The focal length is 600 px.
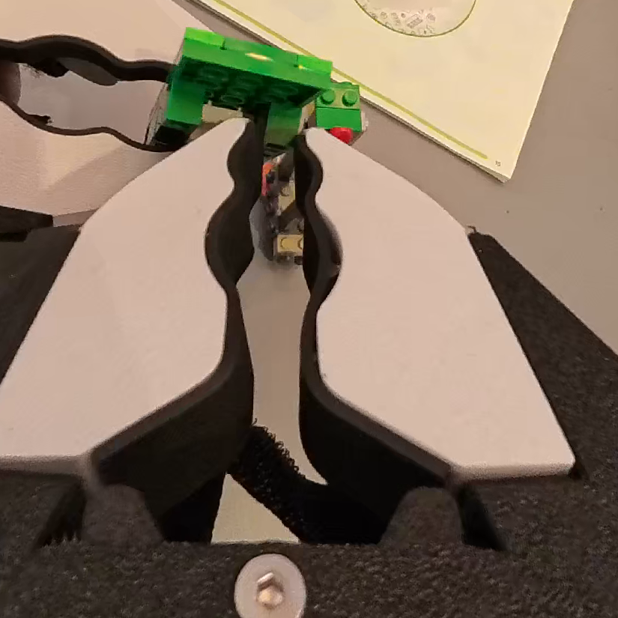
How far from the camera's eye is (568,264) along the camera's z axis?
324 millimetres

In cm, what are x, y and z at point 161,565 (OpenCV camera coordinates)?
(-1.3, 2.1, 5.6)

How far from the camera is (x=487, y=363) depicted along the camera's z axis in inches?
3.09

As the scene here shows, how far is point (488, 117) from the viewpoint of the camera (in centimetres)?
31.6

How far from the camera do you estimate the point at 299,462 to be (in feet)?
0.913

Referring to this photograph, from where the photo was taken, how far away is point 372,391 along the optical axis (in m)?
0.075

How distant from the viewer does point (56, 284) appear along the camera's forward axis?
0.276ft

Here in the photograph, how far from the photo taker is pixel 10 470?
6.6 cm

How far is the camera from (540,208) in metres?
0.322

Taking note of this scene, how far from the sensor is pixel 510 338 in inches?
3.19
